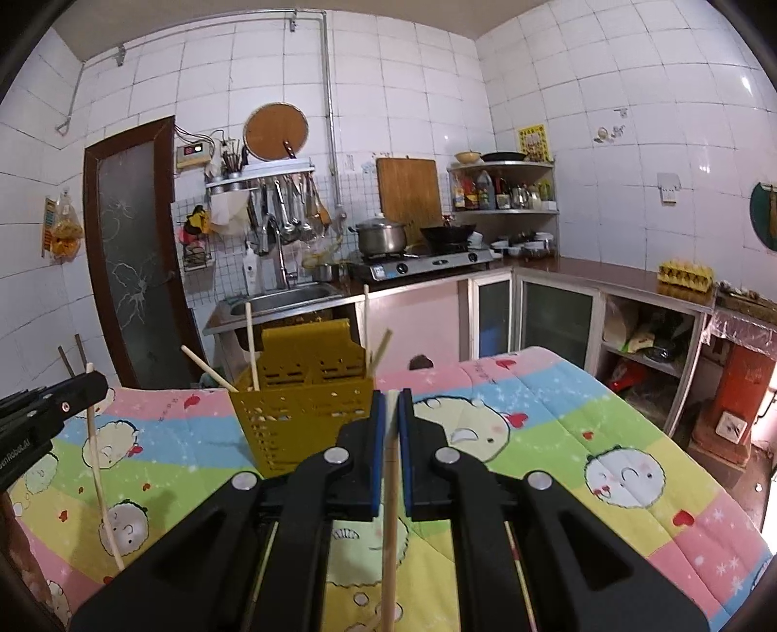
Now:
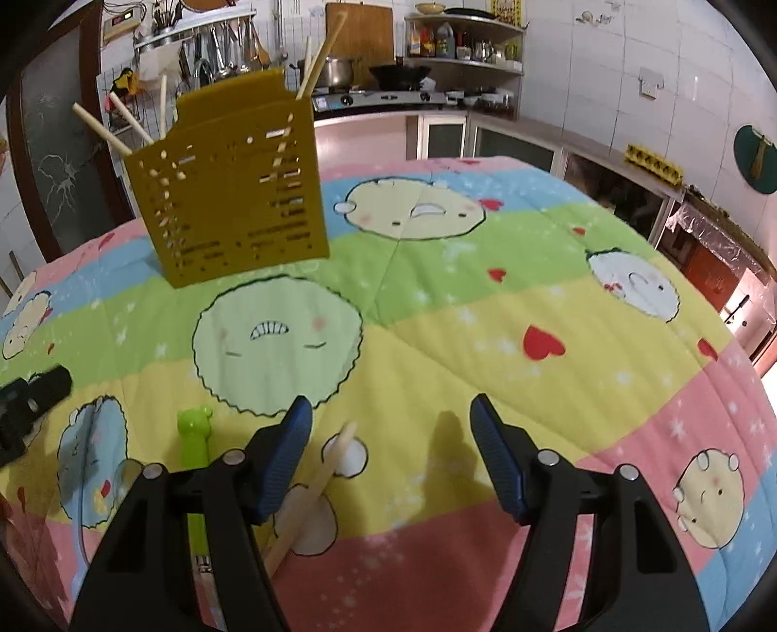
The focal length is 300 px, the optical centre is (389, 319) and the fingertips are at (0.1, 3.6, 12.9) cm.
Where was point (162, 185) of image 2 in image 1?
[261, 420]
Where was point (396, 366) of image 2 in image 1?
[426, 564]
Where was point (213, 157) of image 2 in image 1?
[301, 412]
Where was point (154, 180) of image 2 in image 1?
[253, 415]
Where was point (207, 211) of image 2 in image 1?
[296, 442]
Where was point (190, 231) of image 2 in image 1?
[281, 451]
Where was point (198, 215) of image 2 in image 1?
[288, 443]
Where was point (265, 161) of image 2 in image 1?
[338, 418]
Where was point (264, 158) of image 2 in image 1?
[338, 416]
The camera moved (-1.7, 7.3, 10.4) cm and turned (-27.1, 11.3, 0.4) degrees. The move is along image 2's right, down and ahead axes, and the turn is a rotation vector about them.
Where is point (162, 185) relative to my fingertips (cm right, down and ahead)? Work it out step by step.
Same point in image 1: (261, 420)
Lens distortion: too large to triangulate
Depth by eye ~ 15.6 cm
Right of the camera ~ -16.6 cm
Down from the camera ~ -9.8 cm
Offset = (right, down, depth) - fingertips = (-16.6, -9.8, 15.6) - (0.1, 3.6, 12.9) = (-16.7, -13.4, 2.7) cm
Would the fingertips close on that exact spot? no
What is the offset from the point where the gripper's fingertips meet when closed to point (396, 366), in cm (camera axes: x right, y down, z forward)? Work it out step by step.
Same point in image 1: (426, 564)
Lens distortion: too large to triangulate
Depth by eye ~ 15.7 cm
Right of the camera = (x - centre x) * depth / focal length = (396 - 389) * 15.7 / 300 = 0.4 cm
Down from the camera = (y - centre y) * depth / focal length = (366 - 319) * 15.7 / 300 = 2.5 cm
Offset = (right, down, depth) - fingertips = (0.4, 2.5, 15.7) - (0.1, 3.6, 12.9) = (0.3, -1.1, 2.8) cm
Would the fingertips close on that exact spot? no
